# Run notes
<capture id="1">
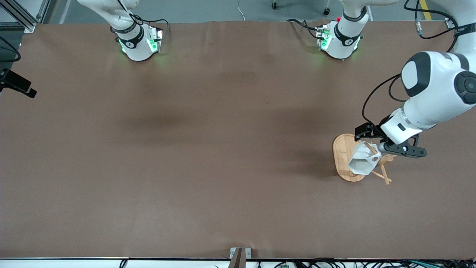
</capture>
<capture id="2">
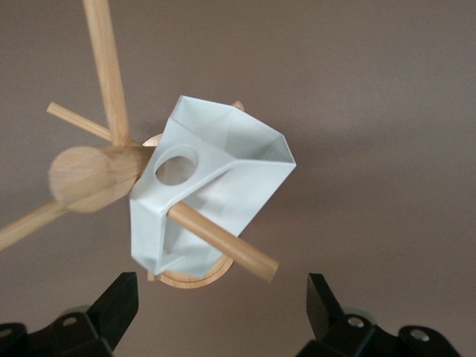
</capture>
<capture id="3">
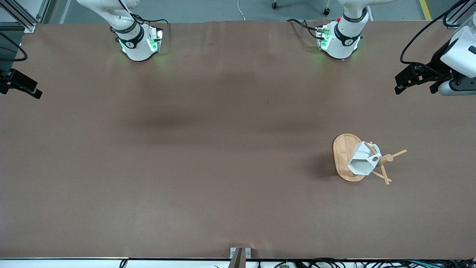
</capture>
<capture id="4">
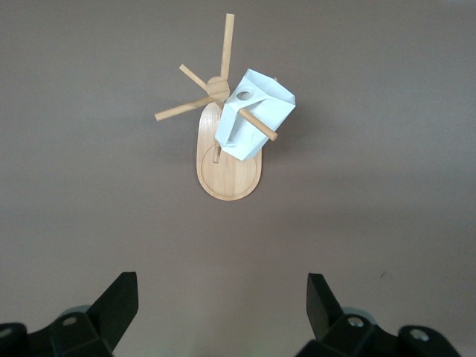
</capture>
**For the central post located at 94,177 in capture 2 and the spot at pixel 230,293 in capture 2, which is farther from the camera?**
spot at pixel 230,293 in capture 2

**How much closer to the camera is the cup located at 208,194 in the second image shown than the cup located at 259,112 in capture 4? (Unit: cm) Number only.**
21.4

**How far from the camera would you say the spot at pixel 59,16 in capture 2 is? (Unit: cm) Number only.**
35.4

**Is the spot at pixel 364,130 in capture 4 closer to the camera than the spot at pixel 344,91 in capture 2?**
No.

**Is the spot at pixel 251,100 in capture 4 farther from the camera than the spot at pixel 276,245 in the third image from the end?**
No.

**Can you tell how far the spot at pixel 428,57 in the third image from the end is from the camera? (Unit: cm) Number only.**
41.4

